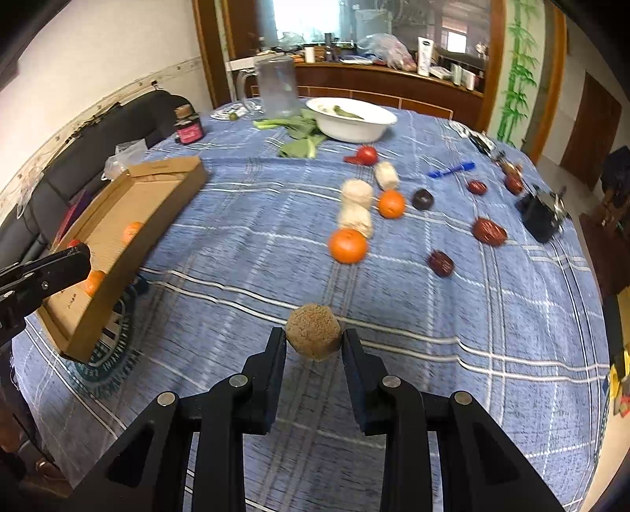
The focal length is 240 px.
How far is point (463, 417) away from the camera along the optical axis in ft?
0.174

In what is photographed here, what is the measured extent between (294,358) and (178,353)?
0.097m

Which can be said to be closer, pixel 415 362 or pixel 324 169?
pixel 415 362

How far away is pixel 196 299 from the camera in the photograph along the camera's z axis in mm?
199

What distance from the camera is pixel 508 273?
0.196 metres

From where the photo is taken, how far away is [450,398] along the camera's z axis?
0.064 meters

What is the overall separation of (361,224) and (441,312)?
0.345 feet

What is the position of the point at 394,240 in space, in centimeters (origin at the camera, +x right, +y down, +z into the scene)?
(8.3, -3.1, 23.0)

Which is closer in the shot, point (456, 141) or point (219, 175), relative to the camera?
point (219, 175)

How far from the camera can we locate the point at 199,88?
1142 mm

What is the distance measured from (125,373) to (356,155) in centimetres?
37.9

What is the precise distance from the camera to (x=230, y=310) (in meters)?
0.191

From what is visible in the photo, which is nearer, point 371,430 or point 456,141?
point 371,430

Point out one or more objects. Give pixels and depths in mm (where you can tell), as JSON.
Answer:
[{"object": "blue pen", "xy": [451, 170], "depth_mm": 303}, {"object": "tomato", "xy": [367, 154], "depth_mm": 301}, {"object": "white bowl", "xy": [351, 118], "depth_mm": 296}, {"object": "glass pitcher", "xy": [278, 89]}, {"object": "small jar", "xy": [189, 126], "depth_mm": 398}]

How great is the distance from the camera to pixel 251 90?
993 millimetres

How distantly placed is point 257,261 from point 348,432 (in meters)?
0.164

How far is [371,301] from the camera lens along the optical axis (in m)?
0.193

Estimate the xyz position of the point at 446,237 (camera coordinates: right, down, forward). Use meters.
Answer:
(0.145, -0.037, 0.229)
